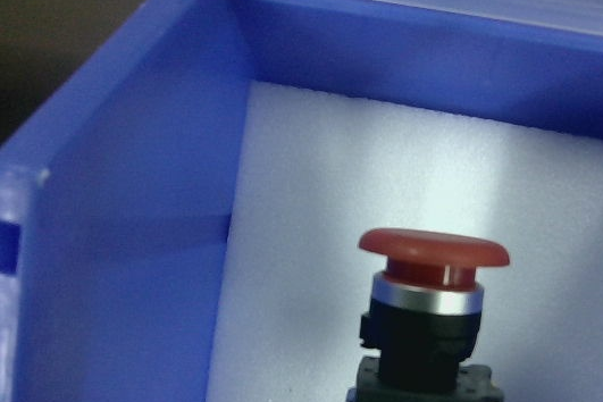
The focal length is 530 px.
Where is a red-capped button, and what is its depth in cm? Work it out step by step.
Position in the image: (425, 259)
Edge pixels: (429, 286), (436, 233)
Span in pixels = √((436 - 429)² + (286 - 233)²) = 53 px
True span ≈ 1.4 cm
Distance = focal length · true span / span in pixels = 530 · 1.4 / 53 = 14.0 cm
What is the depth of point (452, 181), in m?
0.200
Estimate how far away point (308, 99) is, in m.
0.201
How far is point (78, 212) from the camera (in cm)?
11.4
